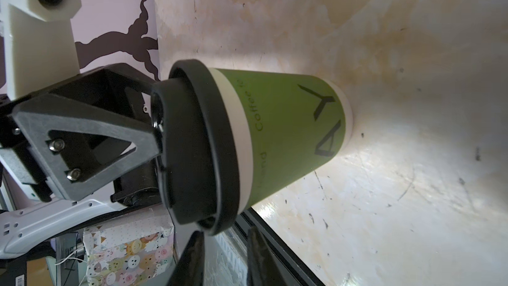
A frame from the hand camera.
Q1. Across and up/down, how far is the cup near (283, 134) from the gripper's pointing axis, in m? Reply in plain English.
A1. To center the cup near (283, 134) on the tool axis, the gripper moves 0.031 meters to the right and 0.034 meters up.

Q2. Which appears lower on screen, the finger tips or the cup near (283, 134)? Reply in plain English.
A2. The finger tips are lower in the picture.

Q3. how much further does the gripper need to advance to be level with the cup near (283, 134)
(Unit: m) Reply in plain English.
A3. 0.029 meters ahead.

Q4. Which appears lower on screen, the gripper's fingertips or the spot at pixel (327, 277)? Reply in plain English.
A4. The spot at pixel (327, 277) is lower in the picture.

